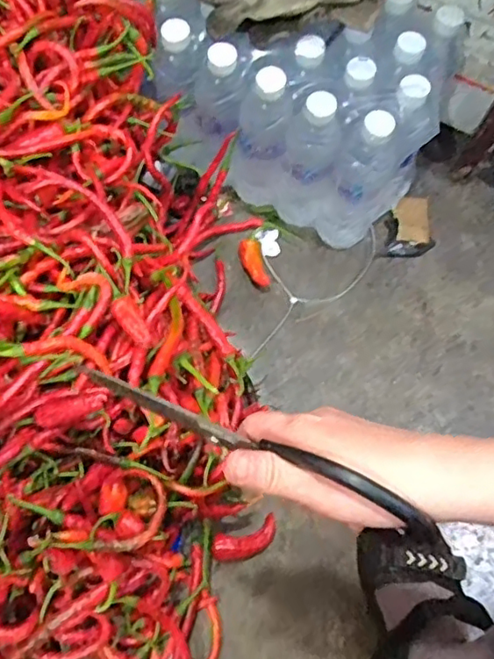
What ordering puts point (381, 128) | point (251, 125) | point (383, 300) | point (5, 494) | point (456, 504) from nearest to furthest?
point (456, 504), point (5, 494), point (381, 128), point (251, 125), point (383, 300)

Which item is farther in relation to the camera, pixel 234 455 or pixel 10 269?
pixel 10 269

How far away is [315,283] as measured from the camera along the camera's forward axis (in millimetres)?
773

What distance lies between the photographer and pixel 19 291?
0.553m

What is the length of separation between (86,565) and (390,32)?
0.661 m

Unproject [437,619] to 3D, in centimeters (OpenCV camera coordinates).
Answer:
(17.0, 25.9, 55.4)

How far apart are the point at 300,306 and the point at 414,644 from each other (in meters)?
0.388

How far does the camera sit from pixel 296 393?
723 mm

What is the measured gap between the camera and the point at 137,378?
0.510 meters

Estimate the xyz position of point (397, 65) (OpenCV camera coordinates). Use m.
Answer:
(0.167, -0.293, 0.662)

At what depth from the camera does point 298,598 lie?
66.7 cm

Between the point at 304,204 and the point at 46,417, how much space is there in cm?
43.6

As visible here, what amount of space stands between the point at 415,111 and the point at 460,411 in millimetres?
352

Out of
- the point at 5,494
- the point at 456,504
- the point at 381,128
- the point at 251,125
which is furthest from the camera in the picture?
the point at 251,125

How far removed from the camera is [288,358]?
0.744 m

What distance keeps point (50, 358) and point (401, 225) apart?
508 millimetres

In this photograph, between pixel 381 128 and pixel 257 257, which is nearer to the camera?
pixel 381 128

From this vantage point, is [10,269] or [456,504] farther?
[10,269]

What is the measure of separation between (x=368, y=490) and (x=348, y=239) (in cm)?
51.9

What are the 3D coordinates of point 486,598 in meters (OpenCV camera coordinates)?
(0.263, 0.295, 0.681)

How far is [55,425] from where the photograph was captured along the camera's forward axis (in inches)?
19.78

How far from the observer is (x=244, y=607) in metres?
0.653

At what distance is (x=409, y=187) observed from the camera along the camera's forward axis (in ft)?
2.560
